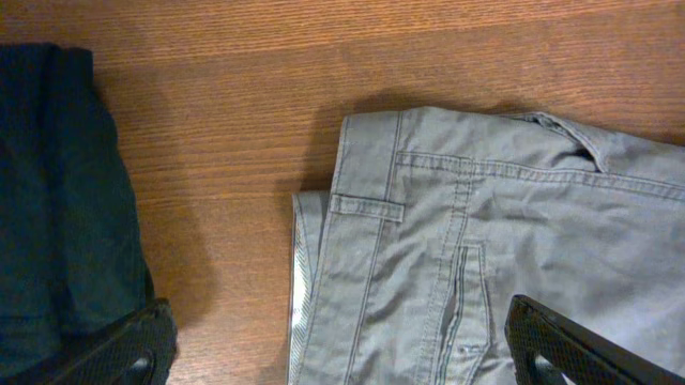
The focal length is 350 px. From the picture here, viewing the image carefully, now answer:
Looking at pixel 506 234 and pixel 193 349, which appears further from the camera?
pixel 193 349

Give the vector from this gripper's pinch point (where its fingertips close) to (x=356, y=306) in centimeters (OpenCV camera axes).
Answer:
(1.0, 4.4, 14.4)

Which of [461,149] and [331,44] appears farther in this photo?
[331,44]

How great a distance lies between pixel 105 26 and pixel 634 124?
393mm

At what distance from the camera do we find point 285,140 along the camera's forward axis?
253mm

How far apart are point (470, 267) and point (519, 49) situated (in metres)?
0.16

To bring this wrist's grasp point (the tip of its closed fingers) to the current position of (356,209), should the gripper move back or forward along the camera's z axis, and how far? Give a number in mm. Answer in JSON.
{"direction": "forward", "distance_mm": 134}

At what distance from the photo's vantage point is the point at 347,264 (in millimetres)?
236

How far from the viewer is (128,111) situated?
251mm

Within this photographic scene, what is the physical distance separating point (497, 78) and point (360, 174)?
0.13 metres

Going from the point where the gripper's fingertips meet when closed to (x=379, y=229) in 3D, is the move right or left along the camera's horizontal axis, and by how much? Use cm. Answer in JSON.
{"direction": "right", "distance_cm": 2.5}

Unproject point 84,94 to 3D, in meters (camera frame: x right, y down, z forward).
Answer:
(-0.163, -0.062, 0.216)

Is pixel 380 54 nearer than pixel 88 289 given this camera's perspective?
No

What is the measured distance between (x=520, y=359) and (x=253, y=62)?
0.24 metres

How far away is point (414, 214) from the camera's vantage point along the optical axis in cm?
22.9

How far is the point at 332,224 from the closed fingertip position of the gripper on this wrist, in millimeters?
137

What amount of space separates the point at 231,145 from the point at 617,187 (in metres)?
0.27

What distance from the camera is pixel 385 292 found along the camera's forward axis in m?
0.24

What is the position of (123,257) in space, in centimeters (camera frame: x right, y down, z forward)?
(-13.9, 4.1, 21.9)

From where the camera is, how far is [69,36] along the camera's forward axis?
248 mm

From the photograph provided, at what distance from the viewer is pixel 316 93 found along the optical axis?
9.89 inches

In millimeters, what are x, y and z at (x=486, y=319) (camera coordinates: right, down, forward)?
(97, 85, 233)

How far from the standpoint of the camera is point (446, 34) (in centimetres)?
25.0

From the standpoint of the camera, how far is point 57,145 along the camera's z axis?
205mm

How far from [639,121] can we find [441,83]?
0.494ft
